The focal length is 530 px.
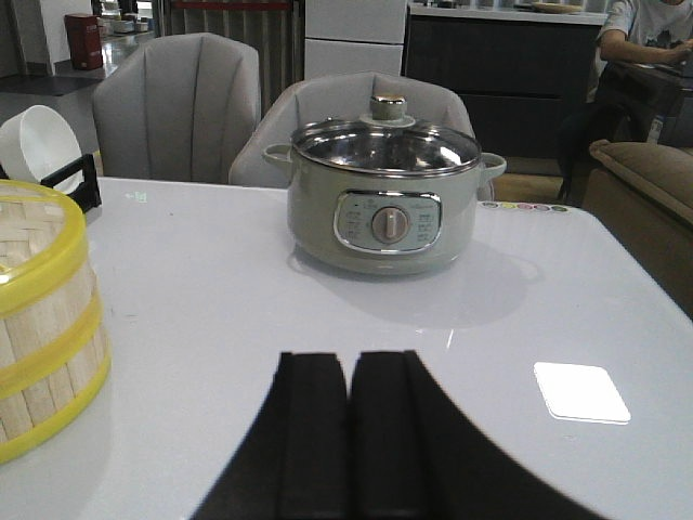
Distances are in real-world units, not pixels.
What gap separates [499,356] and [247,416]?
0.248 metres

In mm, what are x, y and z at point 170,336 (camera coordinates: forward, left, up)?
(532, 172, -88)

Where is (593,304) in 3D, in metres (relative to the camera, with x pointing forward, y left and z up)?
(0.624, -0.291, -0.067)

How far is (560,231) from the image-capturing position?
31.82 inches

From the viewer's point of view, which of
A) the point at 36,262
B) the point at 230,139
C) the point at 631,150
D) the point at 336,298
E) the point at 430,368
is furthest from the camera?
the point at 631,150

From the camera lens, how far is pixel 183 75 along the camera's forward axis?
4.792 feet

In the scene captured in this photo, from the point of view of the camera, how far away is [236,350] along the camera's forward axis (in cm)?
51.7

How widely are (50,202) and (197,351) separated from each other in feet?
0.606

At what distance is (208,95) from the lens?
1.444 meters

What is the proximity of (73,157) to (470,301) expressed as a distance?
1.904ft

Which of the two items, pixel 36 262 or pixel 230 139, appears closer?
pixel 36 262

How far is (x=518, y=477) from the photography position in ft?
0.249

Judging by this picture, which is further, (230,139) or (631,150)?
(631,150)

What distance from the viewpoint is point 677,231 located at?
1.240 m

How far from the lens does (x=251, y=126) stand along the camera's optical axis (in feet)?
4.422

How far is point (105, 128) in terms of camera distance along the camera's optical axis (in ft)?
4.729

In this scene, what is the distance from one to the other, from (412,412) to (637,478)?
1.298 ft

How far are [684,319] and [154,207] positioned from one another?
71.8 centimetres

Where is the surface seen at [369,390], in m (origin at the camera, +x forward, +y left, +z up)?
(0.104, -0.005, -0.028)

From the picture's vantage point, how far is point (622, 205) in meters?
1.483

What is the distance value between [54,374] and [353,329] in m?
0.274

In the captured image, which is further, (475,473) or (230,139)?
(230,139)

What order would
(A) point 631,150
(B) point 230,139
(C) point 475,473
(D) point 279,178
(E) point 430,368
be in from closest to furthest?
(C) point 475,473, (E) point 430,368, (D) point 279,178, (B) point 230,139, (A) point 631,150
